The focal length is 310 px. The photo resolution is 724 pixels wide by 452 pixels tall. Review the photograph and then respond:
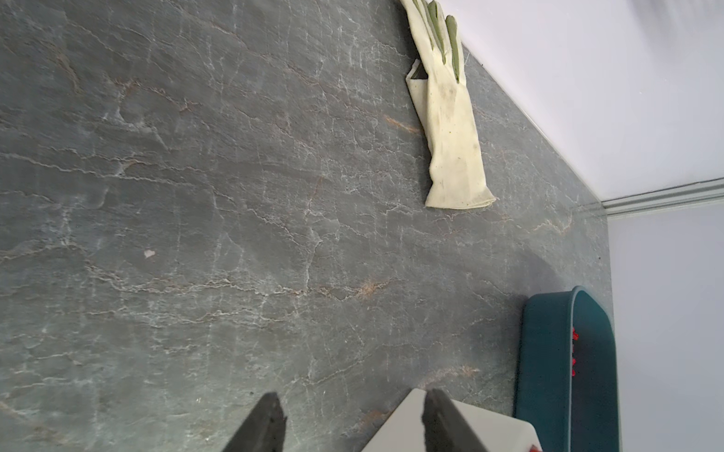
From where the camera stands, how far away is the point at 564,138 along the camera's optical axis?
0.631 m

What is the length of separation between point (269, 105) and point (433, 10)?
27.1cm

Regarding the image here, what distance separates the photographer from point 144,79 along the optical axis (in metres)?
0.194

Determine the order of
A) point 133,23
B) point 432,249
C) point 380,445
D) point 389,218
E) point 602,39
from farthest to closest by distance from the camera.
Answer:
point 602,39 → point 432,249 → point 389,218 → point 380,445 → point 133,23

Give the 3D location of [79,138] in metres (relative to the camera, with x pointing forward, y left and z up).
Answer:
(0.169, 0.159, 0.046)

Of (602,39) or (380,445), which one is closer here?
(380,445)

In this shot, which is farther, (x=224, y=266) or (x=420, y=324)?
(x=420, y=324)

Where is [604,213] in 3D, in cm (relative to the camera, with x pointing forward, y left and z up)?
(76.5, -56.8, 2.7)

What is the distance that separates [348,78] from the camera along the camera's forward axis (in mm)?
305

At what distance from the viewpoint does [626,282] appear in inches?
28.32

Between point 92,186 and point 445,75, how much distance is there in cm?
36.7

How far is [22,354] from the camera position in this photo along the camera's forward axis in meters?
0.142

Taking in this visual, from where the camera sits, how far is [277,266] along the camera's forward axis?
0.755ft

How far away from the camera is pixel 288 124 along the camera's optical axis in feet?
0.840

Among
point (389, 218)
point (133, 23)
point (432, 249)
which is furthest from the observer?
point (432, 249)

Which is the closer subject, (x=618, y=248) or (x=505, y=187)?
(x=505, y=187)

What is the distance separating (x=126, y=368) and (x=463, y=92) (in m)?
0.431

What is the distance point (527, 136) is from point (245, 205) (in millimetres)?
504

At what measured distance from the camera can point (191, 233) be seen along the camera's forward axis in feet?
0.648

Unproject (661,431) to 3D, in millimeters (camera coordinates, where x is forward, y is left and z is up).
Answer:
(606, -562, -364)

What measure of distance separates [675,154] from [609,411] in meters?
0.503

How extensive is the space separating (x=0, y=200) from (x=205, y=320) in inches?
4.51

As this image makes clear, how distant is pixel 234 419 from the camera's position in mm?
196
